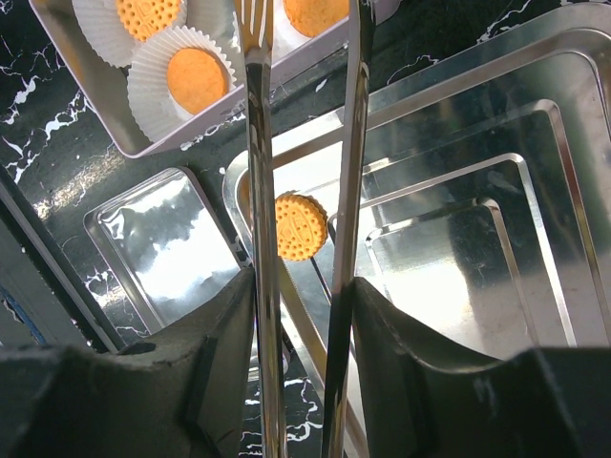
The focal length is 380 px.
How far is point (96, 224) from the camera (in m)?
0.33
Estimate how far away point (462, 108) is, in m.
0.22
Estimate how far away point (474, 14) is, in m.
0.21
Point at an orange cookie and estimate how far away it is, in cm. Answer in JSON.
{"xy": [300, 218], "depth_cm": 26.2}
